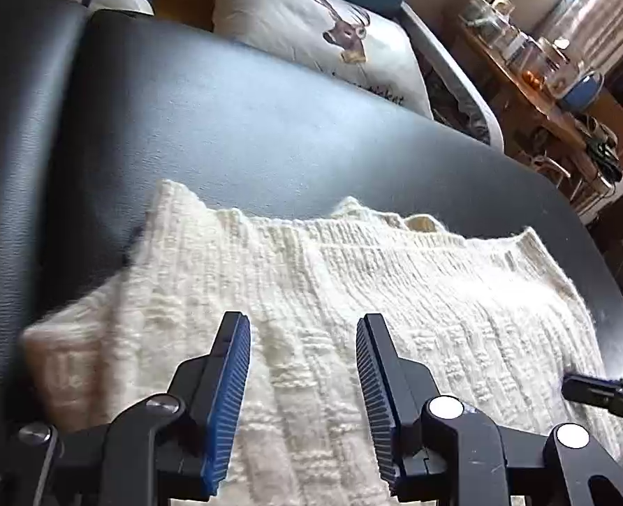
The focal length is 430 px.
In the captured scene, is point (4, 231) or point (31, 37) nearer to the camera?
point (4, 231)

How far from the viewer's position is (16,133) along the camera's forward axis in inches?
7.69

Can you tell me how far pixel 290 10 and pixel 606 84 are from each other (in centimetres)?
215.4

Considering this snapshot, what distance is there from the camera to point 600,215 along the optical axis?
7.882 ft

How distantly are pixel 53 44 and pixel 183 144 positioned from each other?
0.134 metres

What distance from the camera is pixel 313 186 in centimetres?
31.4

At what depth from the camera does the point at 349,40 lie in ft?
2.420

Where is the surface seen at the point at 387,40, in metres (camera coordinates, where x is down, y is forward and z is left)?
(-0.444, 0.813, -0.165)

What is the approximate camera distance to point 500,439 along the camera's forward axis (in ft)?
0.240

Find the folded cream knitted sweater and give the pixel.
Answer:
[313,373]

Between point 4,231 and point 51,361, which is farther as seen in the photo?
point 4,231

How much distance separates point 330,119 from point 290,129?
0.061m

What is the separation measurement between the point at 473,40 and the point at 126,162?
129.2 centimetres

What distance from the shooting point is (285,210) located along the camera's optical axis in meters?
0.284

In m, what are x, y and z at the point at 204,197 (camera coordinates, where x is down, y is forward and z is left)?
(-0.033, 0.251, 0.064)

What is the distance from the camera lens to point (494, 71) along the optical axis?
1.118 meters

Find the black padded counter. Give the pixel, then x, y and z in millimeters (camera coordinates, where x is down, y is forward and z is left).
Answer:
[232,112], at (-105, 307, 60)

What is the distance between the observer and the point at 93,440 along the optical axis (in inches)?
2.98

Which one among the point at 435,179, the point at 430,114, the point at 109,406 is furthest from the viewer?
the point at 430,114
